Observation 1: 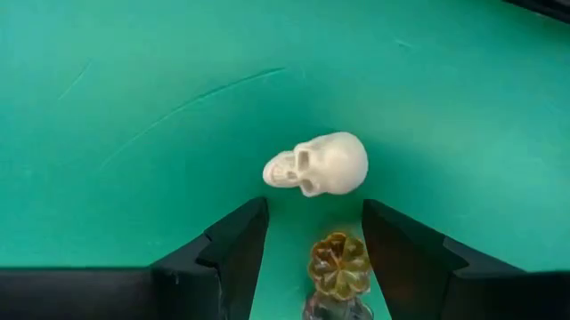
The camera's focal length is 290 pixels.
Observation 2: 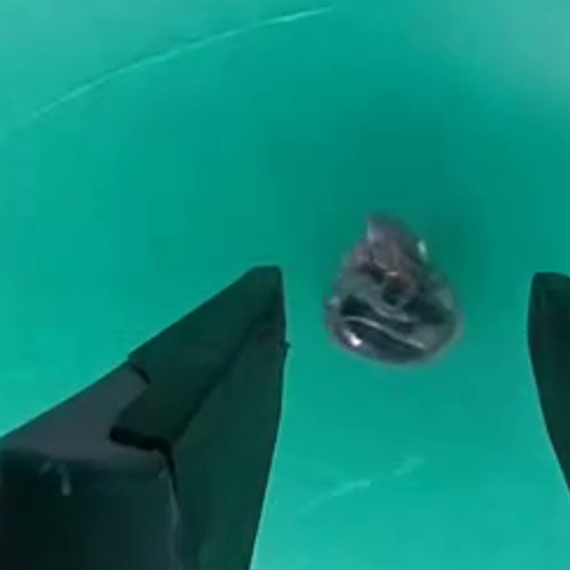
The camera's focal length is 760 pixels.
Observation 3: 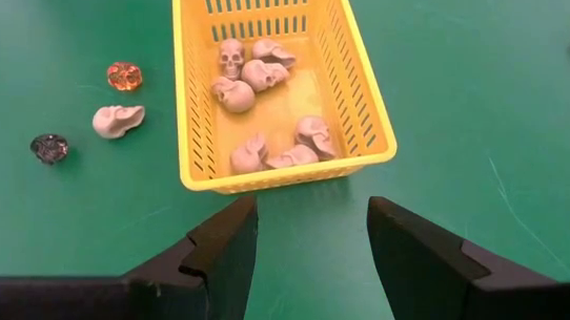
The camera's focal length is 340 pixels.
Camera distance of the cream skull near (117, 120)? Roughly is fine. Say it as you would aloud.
Nine inches

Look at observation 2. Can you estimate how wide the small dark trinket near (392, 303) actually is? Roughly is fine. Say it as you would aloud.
One inch

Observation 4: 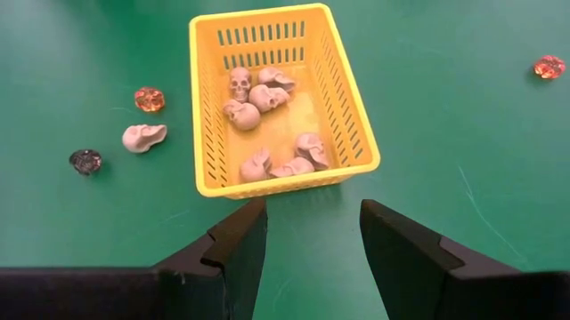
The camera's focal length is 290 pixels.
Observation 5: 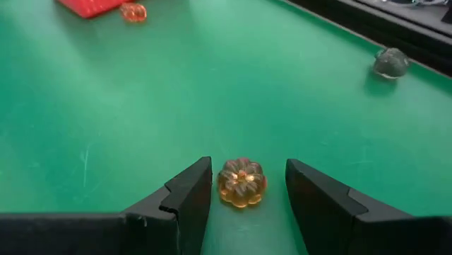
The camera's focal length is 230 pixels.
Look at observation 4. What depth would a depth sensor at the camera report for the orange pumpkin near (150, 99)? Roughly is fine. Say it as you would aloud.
Ten inches

